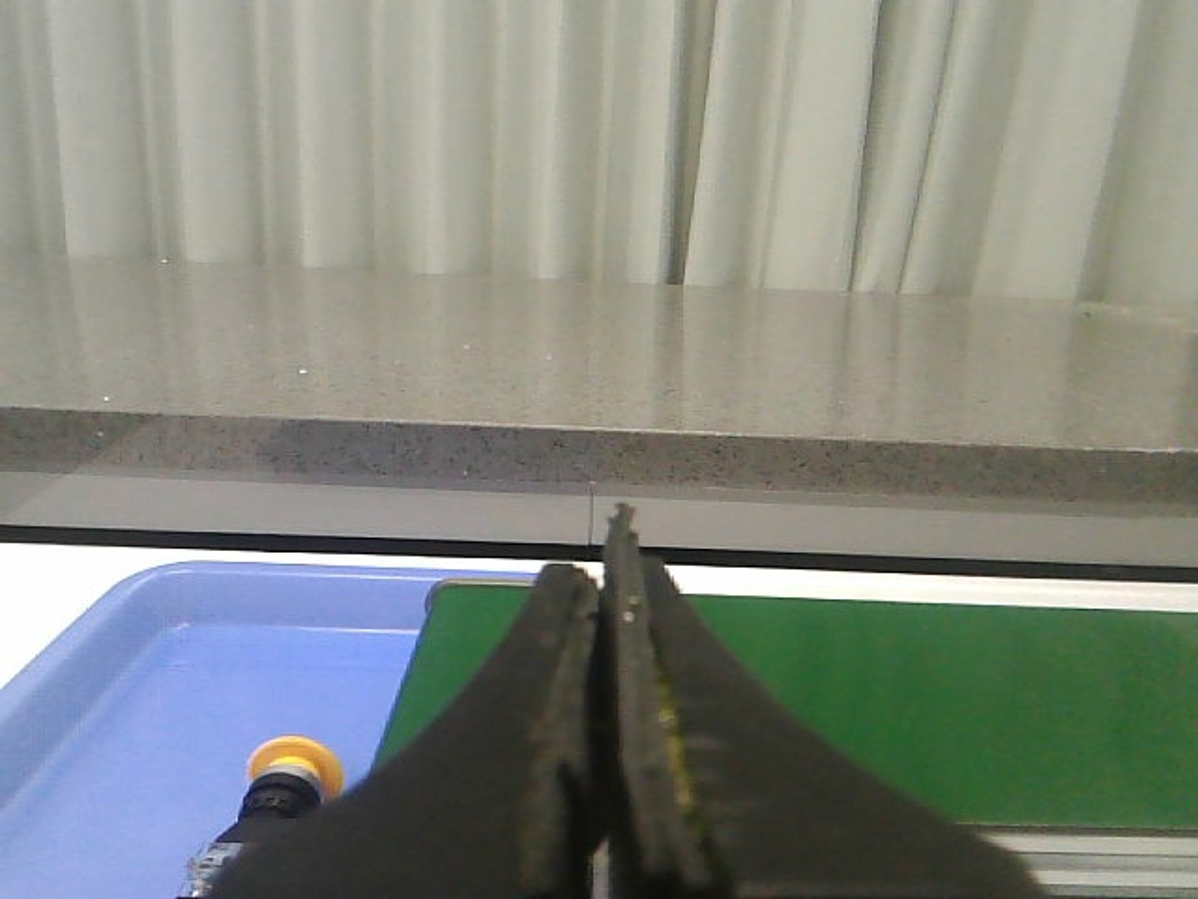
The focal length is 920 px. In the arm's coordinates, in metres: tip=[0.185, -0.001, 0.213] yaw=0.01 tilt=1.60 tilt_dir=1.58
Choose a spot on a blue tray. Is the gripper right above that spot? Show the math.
Blue tray: pixel (111, 677)
Going straight down, the gripper lands: below the image
Offset right in the image ≈ -0.226 m
Offset up in the image ≈ 0.303 m
Image right, in the arm's axes = (cos(yaw), sin(yaw)) = (cos(0.01), sin(0.01)) = (1.000, 0.010)
Image up, in the arm's axes = (-sin(yaw), cos(yaw)) = (-0.010, 1.000)
Move = offset right · image right + offset up · image up = -0.226 · (1.000, 0.010) + 0.303 · (-0.010, 1.000) = (-0.229, 0.301) m
Goal = tip + move = (0.185, -0.001) + (-0.229, 0.301) = (-0.044, 0.300) m
Length of the move = √((-0.229)² + 0.301²) = 0.378 m
Lined up (within 0.02 m)? 0.378 ≥ 0.02, so no
